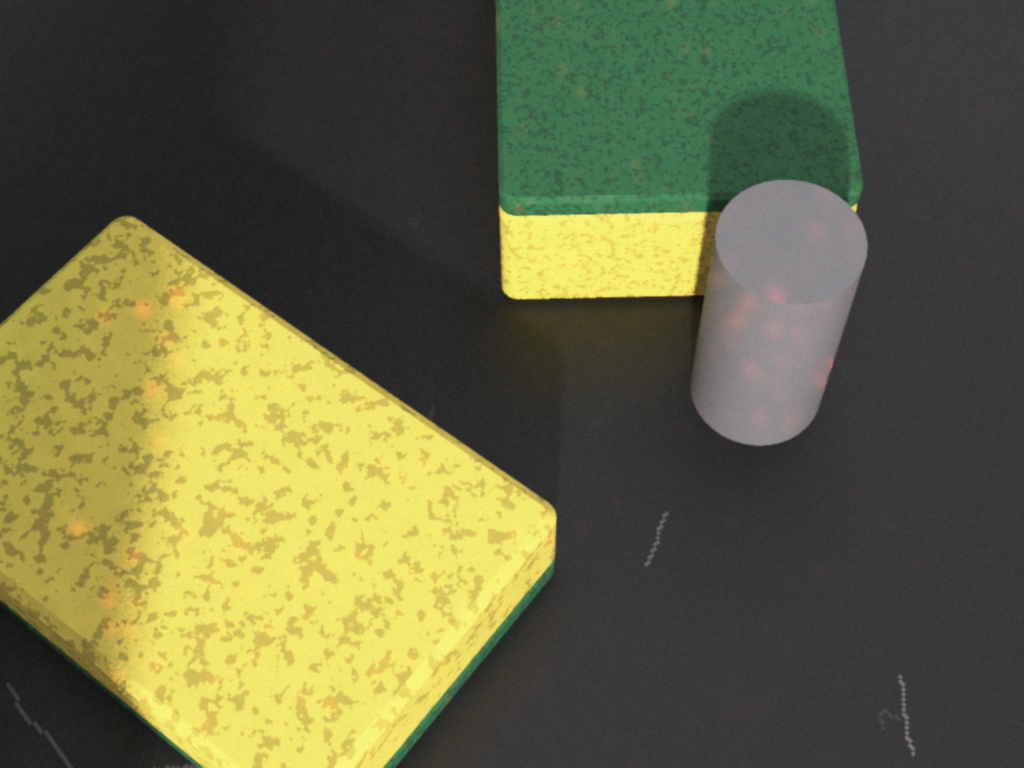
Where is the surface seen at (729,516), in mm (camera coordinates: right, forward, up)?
(43, 320, -26)

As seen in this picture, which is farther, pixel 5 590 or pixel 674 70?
pixel 674 70

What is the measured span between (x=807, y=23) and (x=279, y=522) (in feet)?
0.49

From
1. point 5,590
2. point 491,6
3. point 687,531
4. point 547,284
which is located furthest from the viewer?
point 491,6

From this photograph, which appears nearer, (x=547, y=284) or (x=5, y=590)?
(x=5, y=590)

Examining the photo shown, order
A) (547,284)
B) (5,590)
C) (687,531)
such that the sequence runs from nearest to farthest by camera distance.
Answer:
(5,590) → (687,531) → (547,284)

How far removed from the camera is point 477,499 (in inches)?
11.57

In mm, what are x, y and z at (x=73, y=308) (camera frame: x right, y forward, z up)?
(-86, 316, 15)

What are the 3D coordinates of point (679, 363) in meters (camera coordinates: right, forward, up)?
(0.035, 0.338, 0.004)

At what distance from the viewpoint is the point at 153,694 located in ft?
0.91

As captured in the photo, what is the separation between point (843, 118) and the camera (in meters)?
0.32

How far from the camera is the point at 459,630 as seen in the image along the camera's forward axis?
0.28 meters

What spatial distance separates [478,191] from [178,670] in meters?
0.13

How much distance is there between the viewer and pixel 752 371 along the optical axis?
0.996ft

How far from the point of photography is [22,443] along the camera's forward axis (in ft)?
0.99

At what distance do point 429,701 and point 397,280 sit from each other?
3.94 inches

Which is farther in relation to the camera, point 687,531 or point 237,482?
point 687,531

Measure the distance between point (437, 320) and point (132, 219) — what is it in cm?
6.7

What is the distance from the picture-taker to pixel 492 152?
1.200 feet

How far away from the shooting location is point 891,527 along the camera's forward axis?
318mm

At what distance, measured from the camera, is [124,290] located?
0.32m

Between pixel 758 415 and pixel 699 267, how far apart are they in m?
0.04

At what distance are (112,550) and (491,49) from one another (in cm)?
15.8
